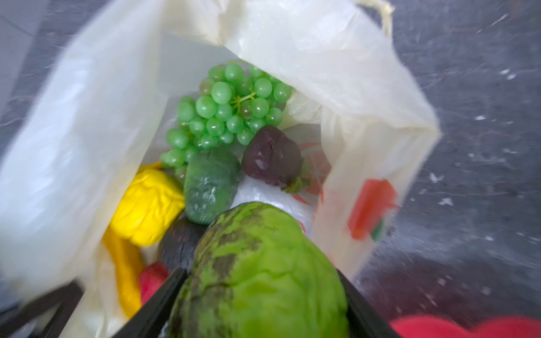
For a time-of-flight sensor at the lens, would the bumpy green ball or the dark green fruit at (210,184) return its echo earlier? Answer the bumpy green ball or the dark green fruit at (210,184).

the bumpy green ball

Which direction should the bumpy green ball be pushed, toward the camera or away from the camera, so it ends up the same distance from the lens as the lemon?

away from the camera

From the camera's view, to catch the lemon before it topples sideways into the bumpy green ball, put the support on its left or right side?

right

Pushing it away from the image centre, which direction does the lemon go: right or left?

left

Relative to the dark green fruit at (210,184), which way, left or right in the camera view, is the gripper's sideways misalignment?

right

